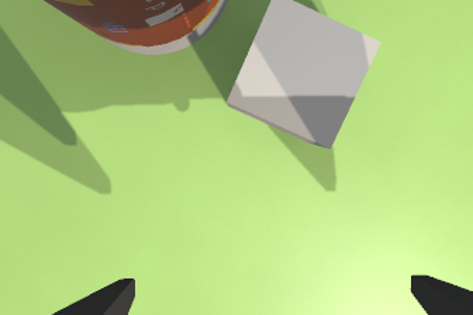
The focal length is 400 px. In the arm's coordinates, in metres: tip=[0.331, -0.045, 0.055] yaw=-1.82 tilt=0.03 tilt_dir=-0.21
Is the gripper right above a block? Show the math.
Block: at (301, 72)
Spot straight below the gripper: (263, 243)
Error right in the image: about 0.008 m
Error up in the image: about 0.056 m
Image right, in the arm's axes = (cos(yaw), sin(yaw)) = (cos(-1.82), sin(-1.82)) = (-0.247, -0.969)
Image up, in the arm's axes = (-sin(yaw), cos(yaw)) = (0.969, -0.247)
Move = error right * image right + error up * image up = 0.008 * (-0.247, -0.969) + 0.056 * (0.969, -0.247) = (0.052, -0.022) m
Goal = tip + move = (0.331, -0.045) + (0.052, -0.022) = (0.383, -0.067) m
Length of the move = sqrt(0.052^2 + (-0.022)^2) = 0.056 m
Lined up (within 0.02 m)? 0.056 >= 0.02, so no
